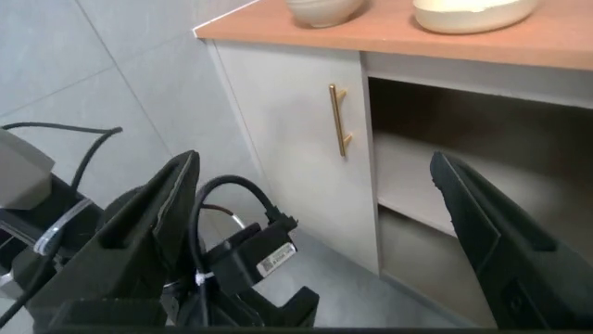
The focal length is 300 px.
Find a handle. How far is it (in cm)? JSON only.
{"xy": [336, 96], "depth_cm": 51.1}
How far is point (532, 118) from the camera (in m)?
0.76
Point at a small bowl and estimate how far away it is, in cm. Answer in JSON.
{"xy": [449, 17], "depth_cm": 33.8}
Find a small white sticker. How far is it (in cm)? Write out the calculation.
Pixel: (284, 251)
Endpoints: (259, 271), (293, 246)
Size in pixels = sqrt((293 - 259)^2 + (271 - 246)^2) = 42 px
Actual size: about 2.7 cm
Depth = focal length * actual size / size in pixels = 300 * 2.7 / 42 = 19.3 cm
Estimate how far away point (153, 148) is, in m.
0.73
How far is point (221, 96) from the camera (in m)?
0.79
